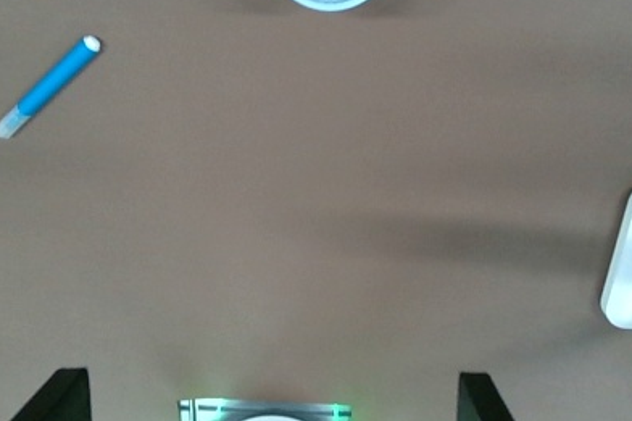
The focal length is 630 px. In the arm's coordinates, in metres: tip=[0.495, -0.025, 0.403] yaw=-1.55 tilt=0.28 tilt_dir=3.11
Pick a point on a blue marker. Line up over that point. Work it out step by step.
Blue marker: pixel (84, 52)
Where the gripper would land: (312, 46)
Gap right in the image ≈ -0.196 m
Gap up in the image ≈ -0.001 m
Image right, in the arm's axes = (cos(yaw), sin(yaw)) = (cos(-1.55), sin(-1.55)) = (0.021, -1.000)
Image up, in the arm's axes = (-sin(yaw), cos(yaw)) = (1.000, 0.021)
Move = gap right × image right + gap up × image up = -0.196 × (0.021, -1.000) + (-0.001) × (1.000, 0.021) = (-0.005, 0.196) m
New position = tip + move = (0.495, -0.025) + (-0.005, 0.196) = (0.490, 0.171) m
Distance to move = √((-0.005)² + 0.196²) = 0.196 m
Lined up to begin with (within 0.02 m)? 0.196 ≥ 0.02, so no
